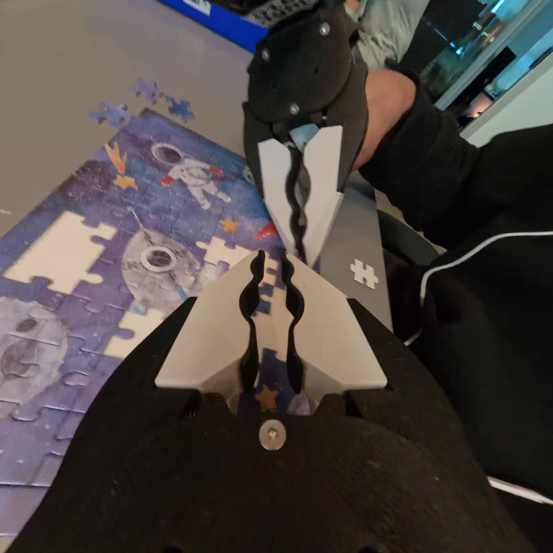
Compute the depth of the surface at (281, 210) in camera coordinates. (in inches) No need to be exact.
Close to 7 inches.
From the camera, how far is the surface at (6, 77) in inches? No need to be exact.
The surface at (6, 77) sits about 7 inches away.
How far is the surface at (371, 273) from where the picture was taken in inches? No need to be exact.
That's 11 inches.
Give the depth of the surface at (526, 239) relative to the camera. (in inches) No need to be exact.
That's 8 inches.
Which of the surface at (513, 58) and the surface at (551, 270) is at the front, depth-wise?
The surface at (551, 270) is closer.
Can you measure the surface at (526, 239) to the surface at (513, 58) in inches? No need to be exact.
Close to 237 inches.
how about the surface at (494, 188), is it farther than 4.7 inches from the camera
yep
